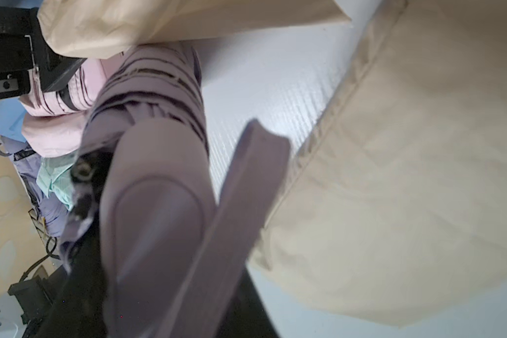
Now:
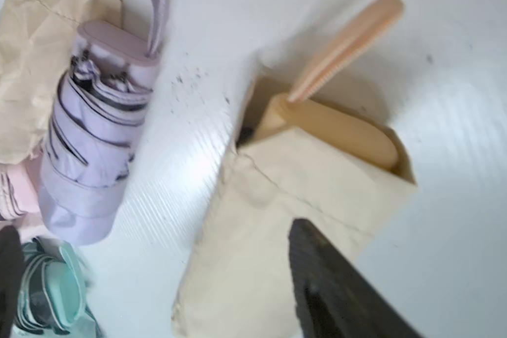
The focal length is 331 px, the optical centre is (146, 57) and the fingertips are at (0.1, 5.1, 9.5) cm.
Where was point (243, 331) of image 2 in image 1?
[358, 280]
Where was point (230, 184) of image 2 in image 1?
[379, 61]
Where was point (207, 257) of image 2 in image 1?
[319, 173]
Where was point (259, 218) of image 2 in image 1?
[431, 111]
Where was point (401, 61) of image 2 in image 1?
out of view
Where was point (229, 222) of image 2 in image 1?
[370, 119]
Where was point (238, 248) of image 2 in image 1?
[376, 162]
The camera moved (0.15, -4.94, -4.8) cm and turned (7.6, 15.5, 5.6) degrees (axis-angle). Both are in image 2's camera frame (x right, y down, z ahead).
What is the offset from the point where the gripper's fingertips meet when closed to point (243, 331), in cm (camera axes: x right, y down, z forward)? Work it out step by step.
Same point in image 1: (358, 280)
Lens distortion: small
Corrected for the turn = (358, 280) rotated by (-7.6, -15.5, -5.6) degrees = (282, 296)
Disparity in x = 282 - 243 = 39 px
Pixels from centre = 282 - 146 = 136 px
Depth = (focal length × move right - pixels from centre × move ahead) / disparity = (331 × 0.15 - 136 × (-4.8)) / 39 = (49.65 - (-652.8)) / 39 = 702.45 / 39 = 18.0 cm
Right of the camera ≈ 5.3 cm
Down from the camera ≈ 14.0 cm
Offset = (right, down, depth) - fingertips = (5.3, 14.0, 18.0) - (0.1, 5.1, 9.5) = (5.2, 8.9, 8.5) cm
Would closing now pinch that exact spot? no
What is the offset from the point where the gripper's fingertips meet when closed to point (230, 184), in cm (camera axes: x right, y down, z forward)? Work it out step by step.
Same point in image 1: (379, 61)
Lens distortion: small, but non-square pixels can throw off triangulation
Estimated depth ≈ 16.3 cm
Right of the camera ≈ 4.1 cm
Down from the camera ≈ 5.9 cm
Offset = (right, down, depth) - fingertips = (4.1, 5.9, 16.3) - (0.1, 5.1, 9.5) = (4.0, 0.8, 6.8) cm
Would closing now pinch that exact spot? no
